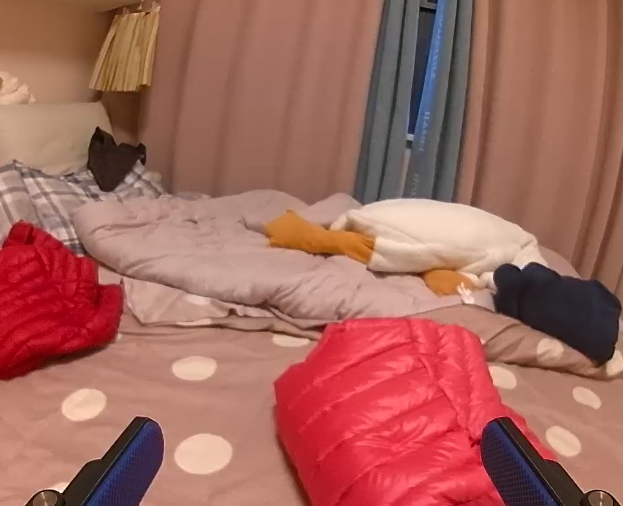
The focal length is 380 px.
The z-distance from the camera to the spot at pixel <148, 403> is 431mm.
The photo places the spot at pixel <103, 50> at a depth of 1315mm.
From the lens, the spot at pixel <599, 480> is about 318mm away.
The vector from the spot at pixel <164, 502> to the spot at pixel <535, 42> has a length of 1643mm.
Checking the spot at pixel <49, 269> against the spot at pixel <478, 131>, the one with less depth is the spot at pixel <49, 269>.
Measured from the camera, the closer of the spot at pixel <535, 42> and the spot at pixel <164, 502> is the spot at pixel <164, 502>.
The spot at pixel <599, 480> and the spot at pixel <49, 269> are 921mm apart.
